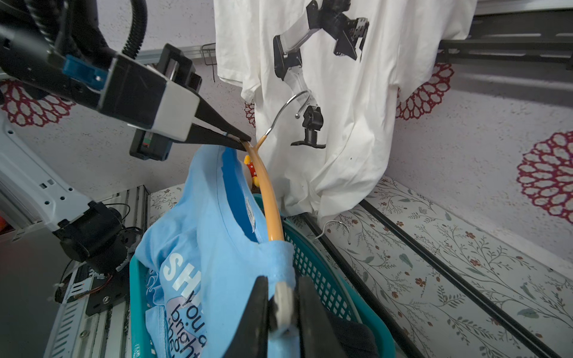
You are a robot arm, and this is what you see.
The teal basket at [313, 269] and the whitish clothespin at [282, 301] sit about 27.7 centimetres from each other.
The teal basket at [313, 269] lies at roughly 33.0 centimetres from the camera.
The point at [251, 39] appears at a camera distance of 40.9 centimetres.
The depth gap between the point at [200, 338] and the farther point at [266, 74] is 17.6 centimetres.
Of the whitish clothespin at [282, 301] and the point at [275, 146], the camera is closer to the whitish clothespin at [282, 301].
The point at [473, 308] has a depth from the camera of 34.4 centimetres.
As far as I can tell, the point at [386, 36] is 32.9 centimetres from the camera.
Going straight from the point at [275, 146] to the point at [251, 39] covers 21.0 centimetres.
